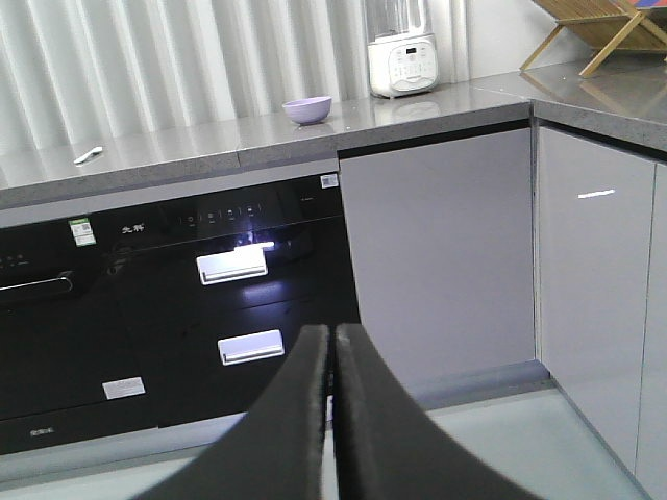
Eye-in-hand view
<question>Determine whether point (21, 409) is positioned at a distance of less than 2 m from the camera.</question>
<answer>Yes</answer>
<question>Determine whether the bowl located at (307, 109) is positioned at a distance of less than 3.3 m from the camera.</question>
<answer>Yes</answer>
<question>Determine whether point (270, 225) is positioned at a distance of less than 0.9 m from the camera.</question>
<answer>No</answer>
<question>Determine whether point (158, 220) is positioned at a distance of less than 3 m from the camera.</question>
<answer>Yes</answer>
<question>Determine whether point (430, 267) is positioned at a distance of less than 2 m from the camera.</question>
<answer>Yes</answer>
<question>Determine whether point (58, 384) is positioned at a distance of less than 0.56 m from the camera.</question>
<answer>No</answer>
